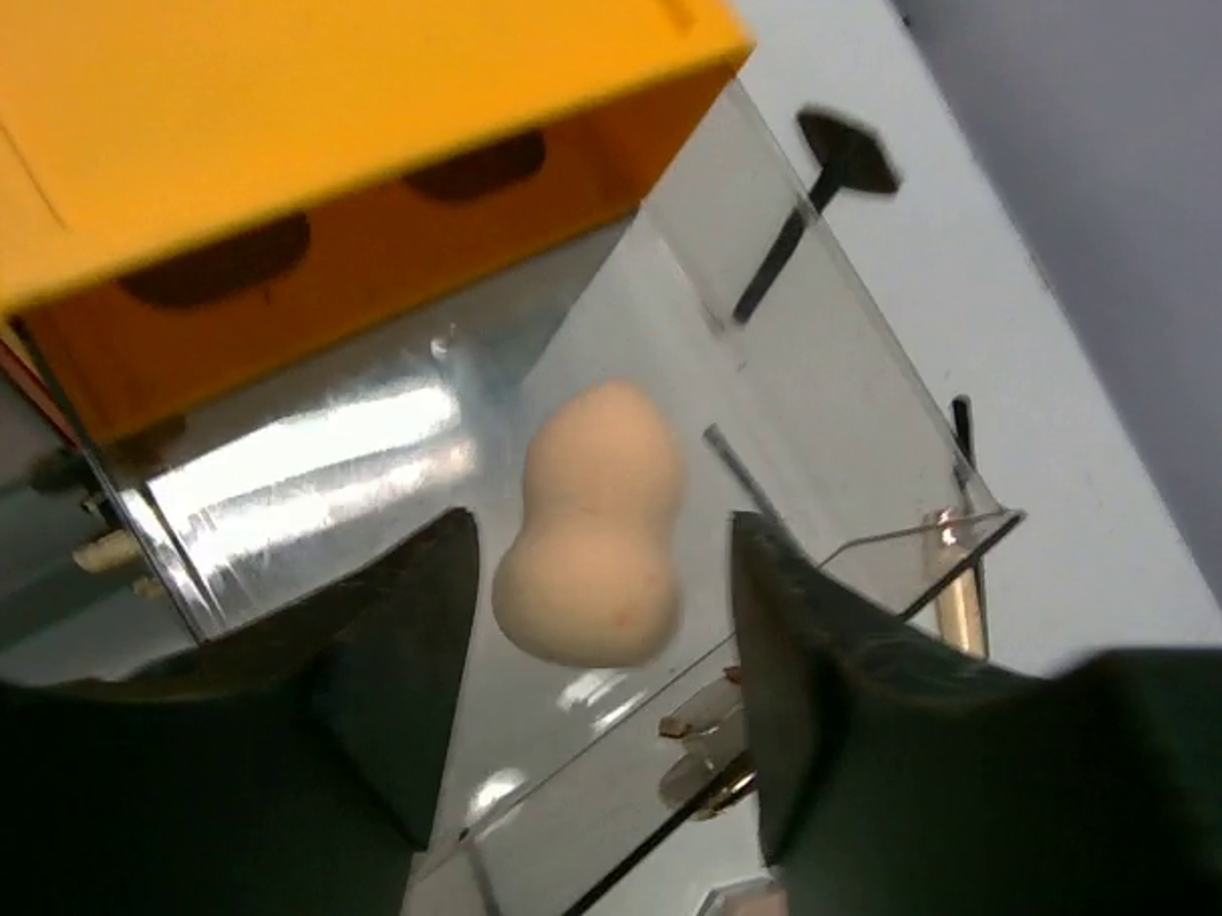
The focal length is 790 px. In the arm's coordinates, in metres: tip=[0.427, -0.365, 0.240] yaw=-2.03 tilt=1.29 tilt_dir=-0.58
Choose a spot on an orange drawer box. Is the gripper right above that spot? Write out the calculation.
Orange drawer box: pixel (302, 89)
Where the gripper would land: (426, 654)
Offset right in the image: about -0.063 m
Offset up in the image: about 0.069 m
Image right, in the arm's axes = (cos(yaw), sin(yaw)) = (cos(-2.03), sin(-2.03)) = (-0.443, -0.896)
Image up, in the arm's axes = (-sin(yaw), cos(yaw)) = (0.896, -0.443)
Move = offset right * image right + offset up * image up = -0.063 * (-0.443, -0.896) + 0.069 * (0.896, -0.443) = (0.090, 0.026) m
Goal = tip + move = (0.427, -0.365) + (0.090, 0.026) = (0.517, -0.339) m
Length of the move = sqrt(0.090^2 + 0.026^2) = 0.094 m
Lined up (within 0.02 m)? 0.094 >= 0.02, so no
